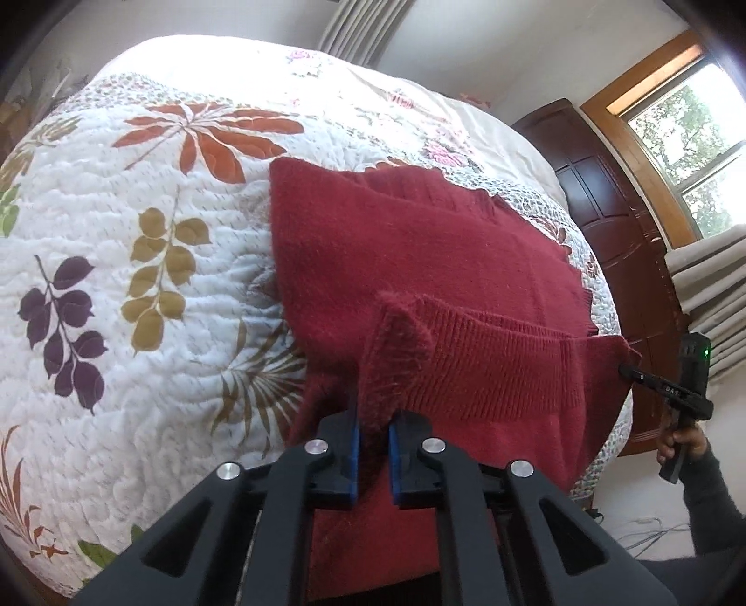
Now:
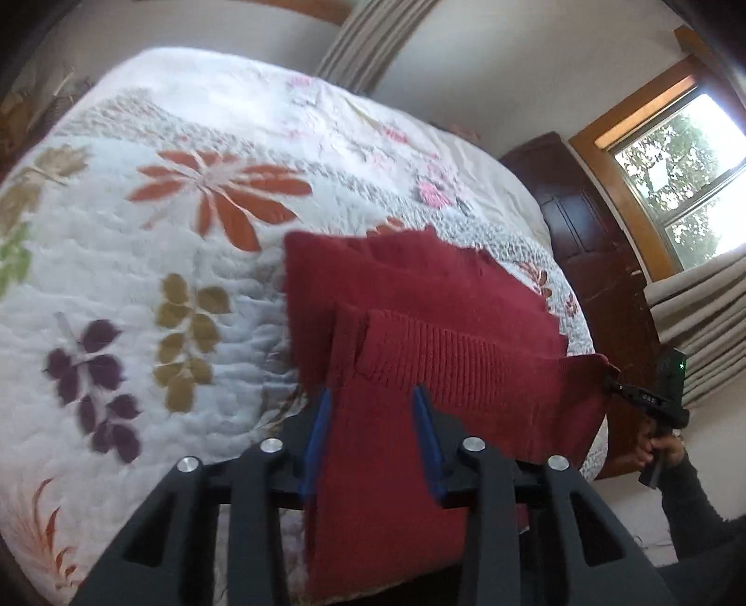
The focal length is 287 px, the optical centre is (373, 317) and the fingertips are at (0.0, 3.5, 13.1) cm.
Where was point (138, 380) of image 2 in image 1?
[106, 316]
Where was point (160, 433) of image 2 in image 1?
[124, 374]
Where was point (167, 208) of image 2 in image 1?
[150, 149]
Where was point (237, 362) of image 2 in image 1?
[212, 295]
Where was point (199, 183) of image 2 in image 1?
[184, 126]
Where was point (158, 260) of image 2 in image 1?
[137, 197]
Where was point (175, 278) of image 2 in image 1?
[153, 212]
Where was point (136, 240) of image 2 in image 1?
[116, 181]
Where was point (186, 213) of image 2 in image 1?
[169, 153]
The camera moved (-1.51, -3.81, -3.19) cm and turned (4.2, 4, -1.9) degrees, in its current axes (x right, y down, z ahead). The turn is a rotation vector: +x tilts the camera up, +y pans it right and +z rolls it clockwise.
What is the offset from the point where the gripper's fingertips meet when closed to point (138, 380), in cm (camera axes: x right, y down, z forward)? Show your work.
Same point in image 1: (106, 316)
Lens distortion: too large to triangulate
Estimated depth: about 13.2 cm
Right of the camera: about -14.8 cm
Down from the camera: about 4.0 cm
Offset = (right, down, depth) - fingertips = (-14.8, 4.0, 13.2) - (0.0, 3.5, 13.1) = (-14.8, 0.5, 0.1) cm
Between the fingers? no
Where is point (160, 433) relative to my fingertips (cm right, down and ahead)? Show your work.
Same point in image 1: (124, 374)
Lens distortion: too large to triangulate
Estimated depth: about 13.1 cm
Right of the camera: about -13.3 cm
Down from the camera: about 7.2 cm
Offset = (right, down, depth) - fingertips = (-13.3, 7.2, 13.1) - (0.0, 3.5, 13.1) = (-13.3, 3.7, 0.0) cm
Between the fingers? no
